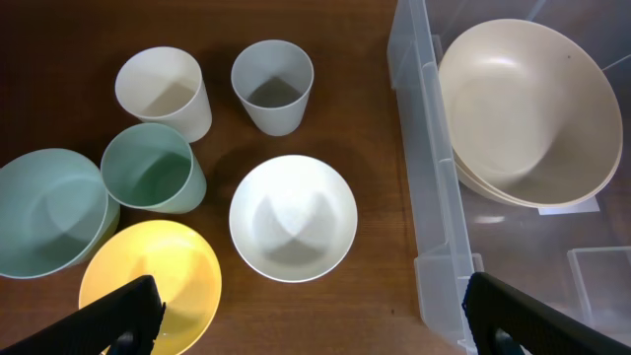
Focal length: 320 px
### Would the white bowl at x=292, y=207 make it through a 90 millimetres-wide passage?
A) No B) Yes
A

